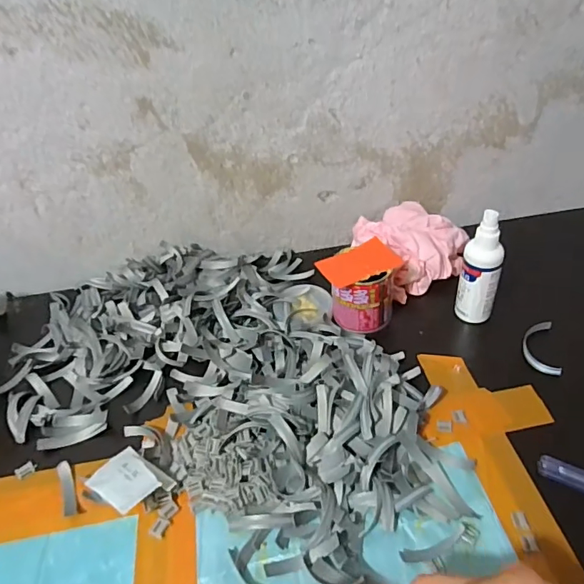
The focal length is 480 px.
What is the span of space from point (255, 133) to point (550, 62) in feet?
1.16

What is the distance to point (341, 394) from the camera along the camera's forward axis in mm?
427

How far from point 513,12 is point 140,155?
0.43 metres

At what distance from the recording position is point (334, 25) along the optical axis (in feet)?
1.56

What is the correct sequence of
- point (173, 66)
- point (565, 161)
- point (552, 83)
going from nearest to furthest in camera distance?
1. point (173, 66)
2. point (552, 83)
3. point (565, 161)

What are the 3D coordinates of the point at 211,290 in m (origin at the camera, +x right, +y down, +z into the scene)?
(-0.086, -0.003, 0.545)

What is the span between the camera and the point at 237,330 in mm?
514

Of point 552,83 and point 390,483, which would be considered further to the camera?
point 552,83

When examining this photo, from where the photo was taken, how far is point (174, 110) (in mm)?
510

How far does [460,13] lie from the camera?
0.48m

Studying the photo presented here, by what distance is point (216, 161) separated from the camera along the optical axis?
0.55 meters

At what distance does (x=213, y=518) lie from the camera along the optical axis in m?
0.38

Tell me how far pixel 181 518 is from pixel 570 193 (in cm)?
64.3

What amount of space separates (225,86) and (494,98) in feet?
1.02

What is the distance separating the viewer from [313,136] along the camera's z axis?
21.46 inches

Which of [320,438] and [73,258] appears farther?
[73,258]

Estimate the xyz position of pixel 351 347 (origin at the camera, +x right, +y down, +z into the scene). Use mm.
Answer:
(63, 56, 489)

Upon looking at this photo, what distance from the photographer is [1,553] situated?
381mm

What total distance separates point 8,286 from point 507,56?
64.4 cm

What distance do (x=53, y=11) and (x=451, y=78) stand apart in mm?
395

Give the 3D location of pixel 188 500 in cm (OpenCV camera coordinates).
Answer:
(-7.9, 16.3, 39.2)

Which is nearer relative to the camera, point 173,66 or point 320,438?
point 320,438

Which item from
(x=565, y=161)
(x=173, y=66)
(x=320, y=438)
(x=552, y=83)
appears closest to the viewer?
(x=320, y=438)
